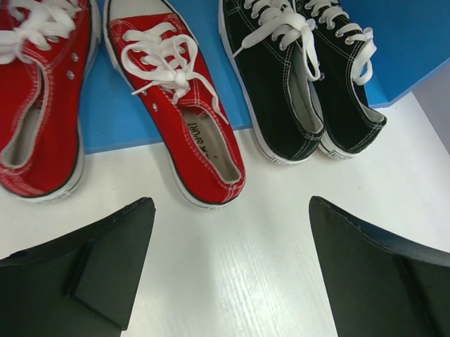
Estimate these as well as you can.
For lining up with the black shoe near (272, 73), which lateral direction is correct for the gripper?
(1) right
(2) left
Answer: (1) right
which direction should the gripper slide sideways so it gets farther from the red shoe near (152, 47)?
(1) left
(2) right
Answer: (2) right
